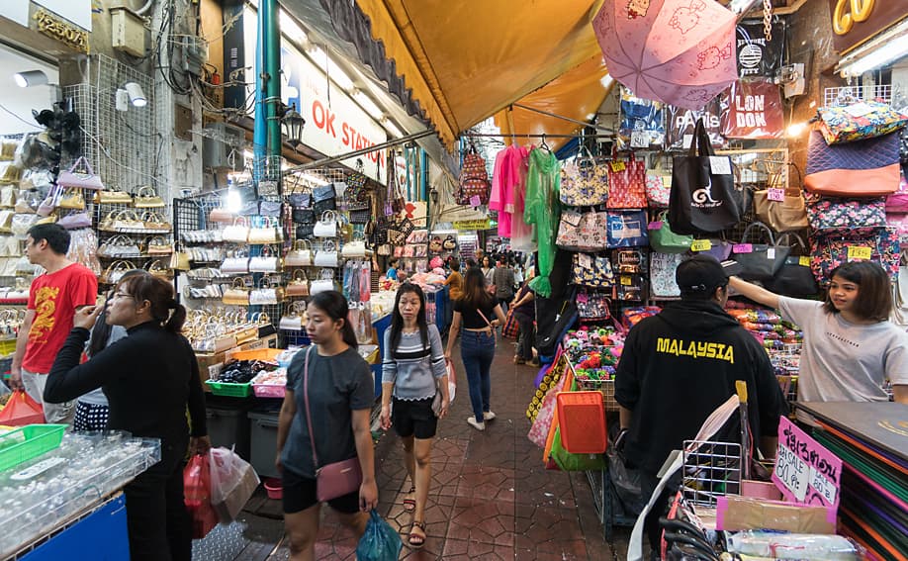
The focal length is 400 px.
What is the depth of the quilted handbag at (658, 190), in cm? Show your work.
Opposite edges: (658, 169), (658, 207)
Real size: about 37.8 cm
Size in the image = 207 - 169 = 38 px
Depth = focal length * real size / size in the image = 400 * 37.8 / 38 = 397.9 cm
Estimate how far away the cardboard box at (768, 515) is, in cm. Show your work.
Opposite edges: (716, 513), (836, 517)
Real size: about 28.6 cm
Size in the image = sqrt((836 - 716)^2 + (517 - 513)^2) = 120 px
Depth = focal length * real size / size in the image = 400 * 28.6 / 120 = 95.3 cm
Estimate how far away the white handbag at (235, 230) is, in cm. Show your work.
Opposite edges: (222, 230), (249, 230)
Real size: about 30.0 cm
Size in the image = 249 - 222 = 27 px
Depth = focal length * real size / size in the image = 400 * 30.0 / 27 = 444.4 cm
